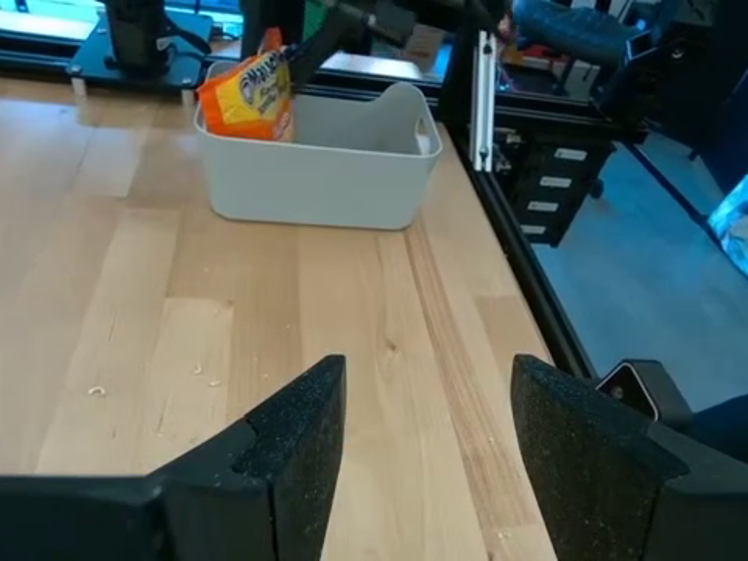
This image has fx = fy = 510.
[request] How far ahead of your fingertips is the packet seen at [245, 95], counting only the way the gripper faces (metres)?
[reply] 0.304 m
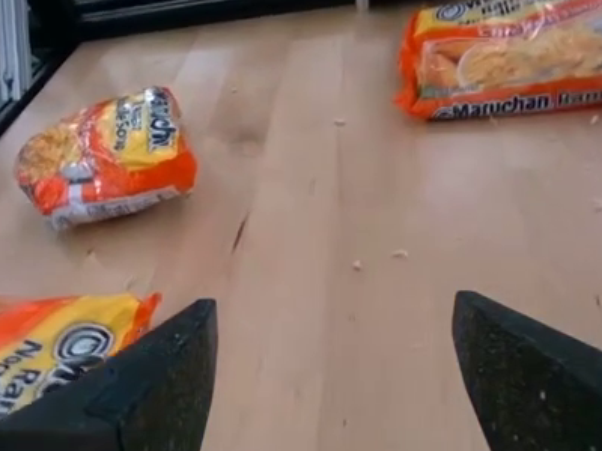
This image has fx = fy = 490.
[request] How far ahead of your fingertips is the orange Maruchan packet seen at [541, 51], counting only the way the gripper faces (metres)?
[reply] 0.206 m
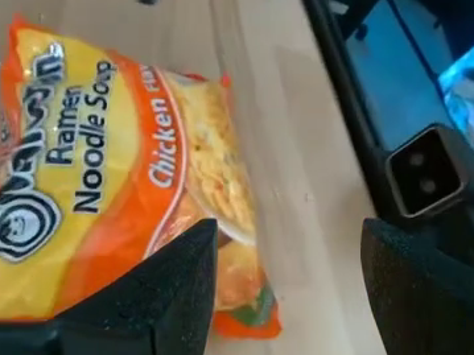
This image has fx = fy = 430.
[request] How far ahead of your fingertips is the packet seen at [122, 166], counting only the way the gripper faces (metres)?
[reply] 0.046 m
